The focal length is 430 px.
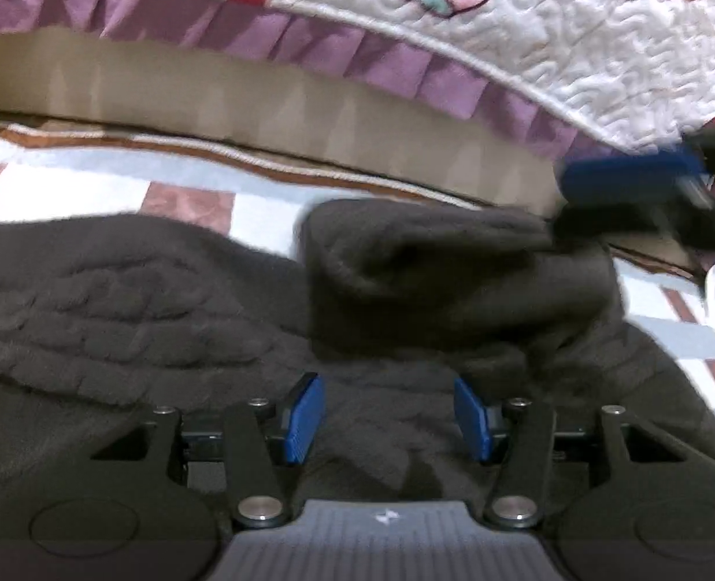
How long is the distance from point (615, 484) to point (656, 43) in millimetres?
400

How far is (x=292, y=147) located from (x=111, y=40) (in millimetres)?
193

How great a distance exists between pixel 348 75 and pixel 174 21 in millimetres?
149

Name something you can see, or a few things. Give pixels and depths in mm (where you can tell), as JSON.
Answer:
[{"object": "frilled quilt", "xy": [554, 29], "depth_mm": 278}, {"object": "checked bedcover", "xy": [91, 185], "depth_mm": 292}, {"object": "dark grey sweater", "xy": [160, 318]}]

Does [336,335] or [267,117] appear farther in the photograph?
[267,117]

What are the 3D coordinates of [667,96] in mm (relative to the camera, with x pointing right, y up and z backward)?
(296, 190, -307)

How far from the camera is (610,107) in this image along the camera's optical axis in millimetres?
323

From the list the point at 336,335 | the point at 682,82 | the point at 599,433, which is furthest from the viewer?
the point at 682,82

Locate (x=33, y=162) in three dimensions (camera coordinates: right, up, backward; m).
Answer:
(-0.282, 0.108, -0.282)

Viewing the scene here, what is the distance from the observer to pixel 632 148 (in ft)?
1.150

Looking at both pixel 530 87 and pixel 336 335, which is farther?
pixel 530 87

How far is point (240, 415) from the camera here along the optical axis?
0.318 ft

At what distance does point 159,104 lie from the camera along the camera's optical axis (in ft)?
1.060

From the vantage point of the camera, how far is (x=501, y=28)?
0.920 feet

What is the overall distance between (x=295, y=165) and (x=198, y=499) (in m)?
0.349

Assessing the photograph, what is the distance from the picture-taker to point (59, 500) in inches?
2.11

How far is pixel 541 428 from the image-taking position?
0.084 metres

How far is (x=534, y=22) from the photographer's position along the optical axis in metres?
0.274
